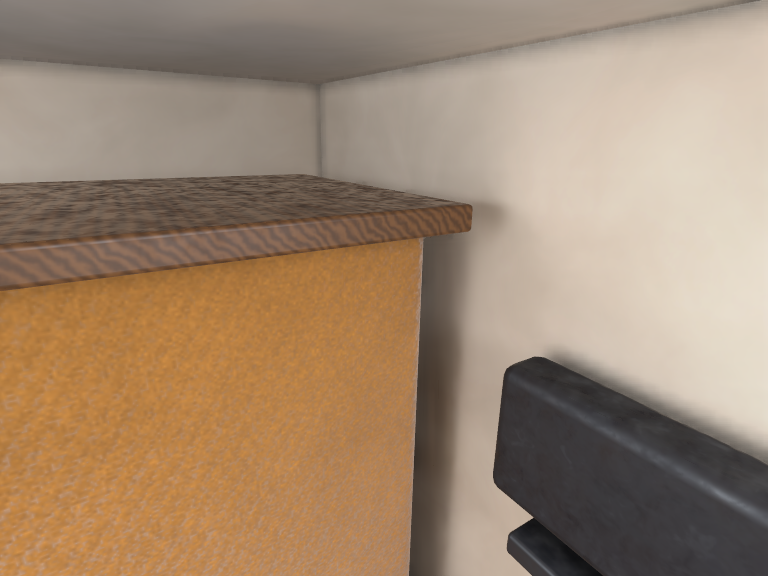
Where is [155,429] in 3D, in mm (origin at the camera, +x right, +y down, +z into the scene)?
(-401, 248, 803)

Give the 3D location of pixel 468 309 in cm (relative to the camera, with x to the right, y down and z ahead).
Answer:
(21.8, 5.6, 118.3)

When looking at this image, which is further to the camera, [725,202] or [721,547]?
[725,202]

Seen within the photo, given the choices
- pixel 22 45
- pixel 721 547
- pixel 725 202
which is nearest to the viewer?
pixel 721 547

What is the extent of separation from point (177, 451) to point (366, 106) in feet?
3.615

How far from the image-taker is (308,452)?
100.2cm

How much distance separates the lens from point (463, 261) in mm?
1170

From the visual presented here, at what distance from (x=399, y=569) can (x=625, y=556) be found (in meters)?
0.752

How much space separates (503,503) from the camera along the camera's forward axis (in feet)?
3.898

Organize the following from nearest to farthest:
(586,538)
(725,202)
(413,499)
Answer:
(725,202)
(586,538)
(413,499)

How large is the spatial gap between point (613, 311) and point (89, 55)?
1.331 meters

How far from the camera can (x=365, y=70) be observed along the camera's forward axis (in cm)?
130.3

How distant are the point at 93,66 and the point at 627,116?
139.2cm

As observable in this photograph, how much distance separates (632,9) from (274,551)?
1.216 meters

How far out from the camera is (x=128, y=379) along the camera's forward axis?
2.478 feet

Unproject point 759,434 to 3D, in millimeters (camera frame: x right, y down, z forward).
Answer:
(560, 218, 682)

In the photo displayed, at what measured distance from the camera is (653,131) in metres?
0.739

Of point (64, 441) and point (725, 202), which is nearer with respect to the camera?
point (725, 202)

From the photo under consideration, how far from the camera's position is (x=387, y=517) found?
1.205 metres

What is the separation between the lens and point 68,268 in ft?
1.968

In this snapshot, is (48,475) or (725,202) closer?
(725,202)

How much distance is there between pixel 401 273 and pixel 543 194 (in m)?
0.336

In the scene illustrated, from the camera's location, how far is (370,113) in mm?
1421
